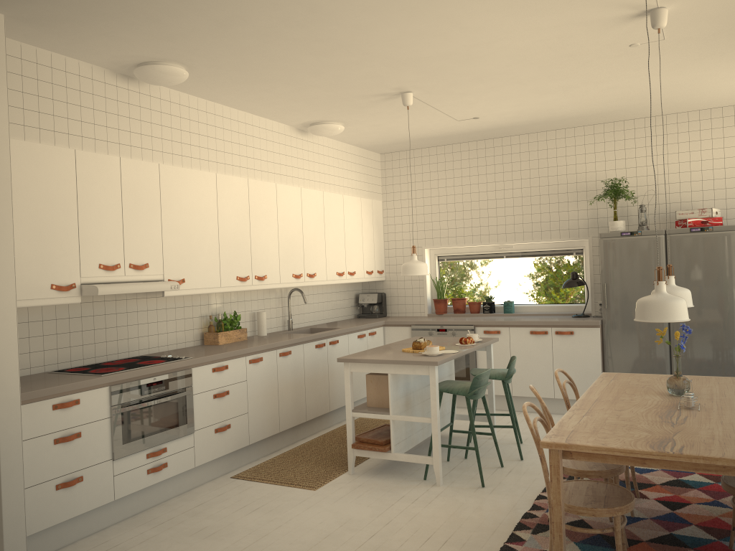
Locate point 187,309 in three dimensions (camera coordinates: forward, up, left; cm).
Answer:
(522, -32, 147)

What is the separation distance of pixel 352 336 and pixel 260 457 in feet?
5.57

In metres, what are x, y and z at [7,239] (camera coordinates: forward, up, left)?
(3.27, 0.16, 1.85)

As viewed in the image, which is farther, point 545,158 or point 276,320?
point 545,158

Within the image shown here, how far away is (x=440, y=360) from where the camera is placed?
434 cm

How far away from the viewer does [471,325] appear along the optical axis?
6.78 meters

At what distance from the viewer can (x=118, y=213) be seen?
4.23 metres

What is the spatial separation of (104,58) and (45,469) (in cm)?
248

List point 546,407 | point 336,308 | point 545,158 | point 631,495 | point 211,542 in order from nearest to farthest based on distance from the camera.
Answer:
point 631,495
point 546,407
point 211,542
point 545,158
point 336,308

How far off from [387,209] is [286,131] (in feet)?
6.72

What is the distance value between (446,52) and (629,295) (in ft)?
10.1

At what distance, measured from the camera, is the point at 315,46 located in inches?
155

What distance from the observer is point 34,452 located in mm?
3412

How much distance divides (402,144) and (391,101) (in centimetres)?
187

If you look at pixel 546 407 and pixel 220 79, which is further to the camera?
pixel 220 79

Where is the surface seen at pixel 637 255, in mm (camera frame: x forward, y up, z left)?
(5887, 146, -2493)

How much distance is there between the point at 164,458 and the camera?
4.21 m

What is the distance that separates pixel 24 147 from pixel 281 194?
2.51 meters

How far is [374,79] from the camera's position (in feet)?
15.3

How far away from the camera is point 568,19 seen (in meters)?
3.68

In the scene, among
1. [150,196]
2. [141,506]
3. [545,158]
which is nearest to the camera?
[141,506]

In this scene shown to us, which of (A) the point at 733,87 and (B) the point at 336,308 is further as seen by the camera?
(B) the point at 336,308

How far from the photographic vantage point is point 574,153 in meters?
6.63
